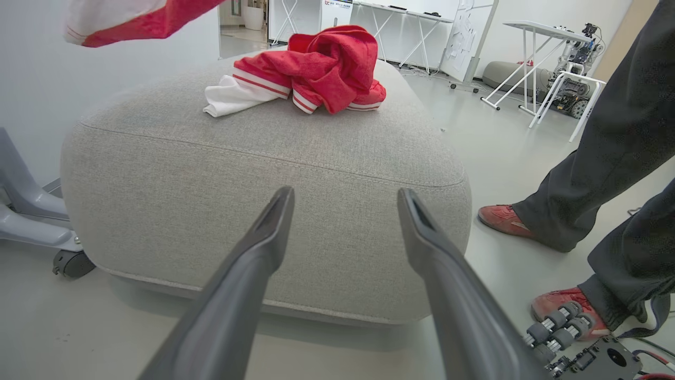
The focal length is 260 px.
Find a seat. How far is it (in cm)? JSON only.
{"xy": [264, 158], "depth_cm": 28.8}
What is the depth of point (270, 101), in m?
0.347
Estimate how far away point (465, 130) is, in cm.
159.3
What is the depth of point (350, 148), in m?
0.307
